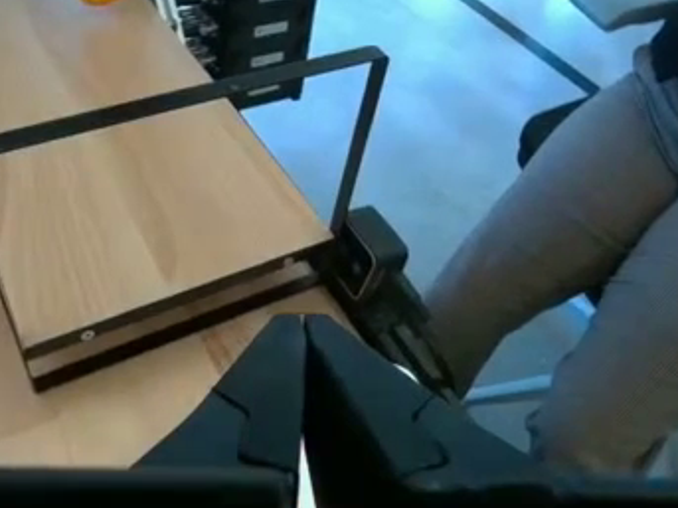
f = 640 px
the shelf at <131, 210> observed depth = 39.6 centimetres
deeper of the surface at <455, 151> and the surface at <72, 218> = the surface at <455, 151>
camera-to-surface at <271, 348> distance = 8.9 centimetres
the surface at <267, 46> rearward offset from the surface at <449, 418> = 72.1 centimetres
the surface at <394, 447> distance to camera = 6.5 centimetres
